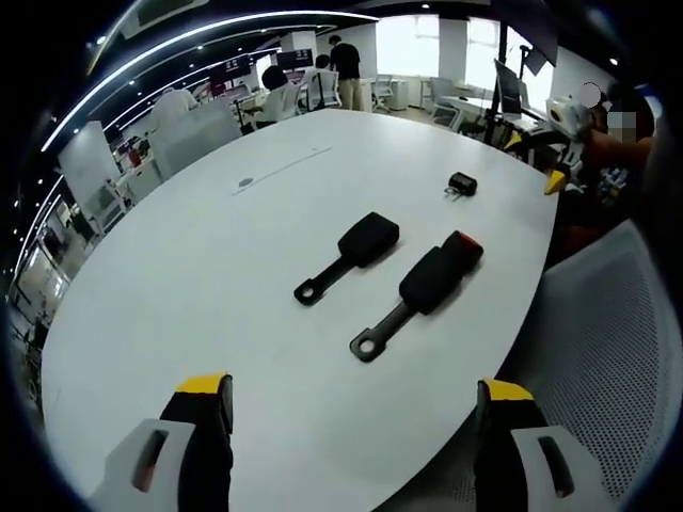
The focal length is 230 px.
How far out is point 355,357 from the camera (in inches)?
8.64

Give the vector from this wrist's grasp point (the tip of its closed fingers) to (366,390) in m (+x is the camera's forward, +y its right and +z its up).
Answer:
(0.082, 0.009, -0.055)

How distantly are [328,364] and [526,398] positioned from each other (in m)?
0.186

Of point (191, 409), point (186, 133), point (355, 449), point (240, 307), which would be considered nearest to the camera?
point (191, 409)

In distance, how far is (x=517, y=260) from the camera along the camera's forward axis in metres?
0.276

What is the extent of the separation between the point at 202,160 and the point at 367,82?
10.886 feet

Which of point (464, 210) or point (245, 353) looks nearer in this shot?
point (245, 353)

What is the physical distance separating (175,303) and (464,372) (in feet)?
1.329

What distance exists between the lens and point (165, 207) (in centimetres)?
48.7

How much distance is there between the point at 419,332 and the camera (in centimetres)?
23.1

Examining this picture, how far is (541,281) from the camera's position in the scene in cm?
26.3

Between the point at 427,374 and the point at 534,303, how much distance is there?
0.200 metres

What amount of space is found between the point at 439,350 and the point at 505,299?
0.117 meters

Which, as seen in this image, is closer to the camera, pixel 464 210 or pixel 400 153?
pixel 464 210

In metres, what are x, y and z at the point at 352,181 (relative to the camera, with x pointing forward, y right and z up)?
(0.420, -0.002, 0.178)

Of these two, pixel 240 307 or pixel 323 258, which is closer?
pixel 240 307

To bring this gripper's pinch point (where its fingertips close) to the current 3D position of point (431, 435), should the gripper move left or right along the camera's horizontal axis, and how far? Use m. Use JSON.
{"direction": "right", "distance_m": 0.069}

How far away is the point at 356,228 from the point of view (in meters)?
0.292

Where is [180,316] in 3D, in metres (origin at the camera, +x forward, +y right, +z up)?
(0.261, -0.255, -0.064)

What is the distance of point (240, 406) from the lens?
18.9 cm

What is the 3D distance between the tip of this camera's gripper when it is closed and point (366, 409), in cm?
10.0

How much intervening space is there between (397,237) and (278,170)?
37.0cm

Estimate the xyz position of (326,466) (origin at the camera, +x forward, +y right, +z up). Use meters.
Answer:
(0.152, -0.025, -0.179)

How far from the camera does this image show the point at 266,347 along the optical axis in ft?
0.759

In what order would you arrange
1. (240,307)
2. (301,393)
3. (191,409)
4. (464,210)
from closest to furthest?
(191,409), (301,393), (240,307), (464,210)

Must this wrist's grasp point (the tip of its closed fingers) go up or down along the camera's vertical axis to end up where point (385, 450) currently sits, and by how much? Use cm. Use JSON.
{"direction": "down", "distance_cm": 10.4}

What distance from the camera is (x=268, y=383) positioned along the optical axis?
206 mm
